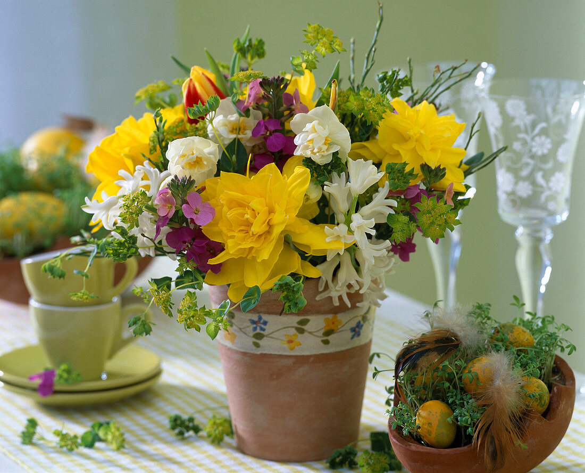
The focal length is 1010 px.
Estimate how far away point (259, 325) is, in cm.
74.6
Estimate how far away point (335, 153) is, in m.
0.687
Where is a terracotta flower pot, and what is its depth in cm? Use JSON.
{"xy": [295, 375], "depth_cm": 75.5}
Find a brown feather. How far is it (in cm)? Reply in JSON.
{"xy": [425, 352], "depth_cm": 69.3}
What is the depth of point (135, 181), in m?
0.707
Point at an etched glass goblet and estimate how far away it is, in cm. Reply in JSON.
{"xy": [467, 115], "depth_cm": 98.1}
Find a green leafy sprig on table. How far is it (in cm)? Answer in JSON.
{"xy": [75, 439], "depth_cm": 81.2}
